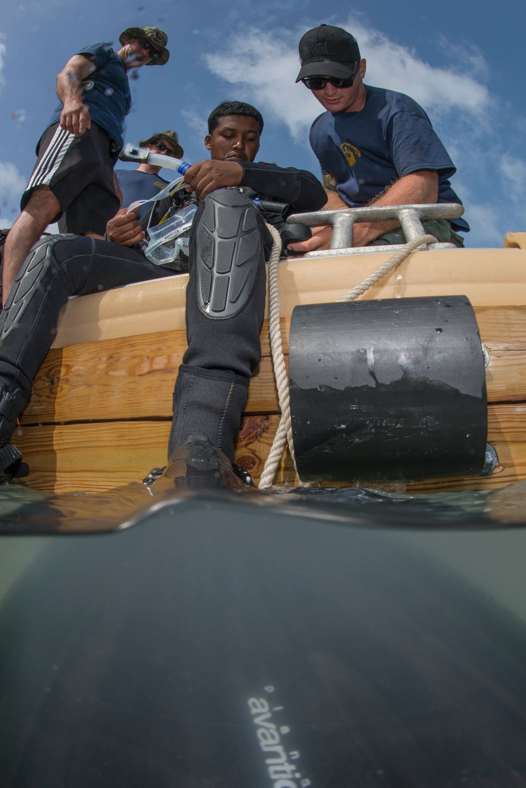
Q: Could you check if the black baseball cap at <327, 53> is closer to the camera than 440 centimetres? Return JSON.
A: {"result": true}
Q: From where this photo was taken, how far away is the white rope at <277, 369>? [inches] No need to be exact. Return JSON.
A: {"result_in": 55}
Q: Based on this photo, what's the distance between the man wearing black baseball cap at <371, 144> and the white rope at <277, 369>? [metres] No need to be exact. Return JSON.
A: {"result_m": 1.46}
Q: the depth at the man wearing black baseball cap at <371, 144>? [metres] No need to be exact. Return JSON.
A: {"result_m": 2.52}
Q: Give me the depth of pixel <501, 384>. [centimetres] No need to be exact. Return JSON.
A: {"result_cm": 133}
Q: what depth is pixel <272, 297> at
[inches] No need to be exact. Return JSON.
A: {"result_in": 59}
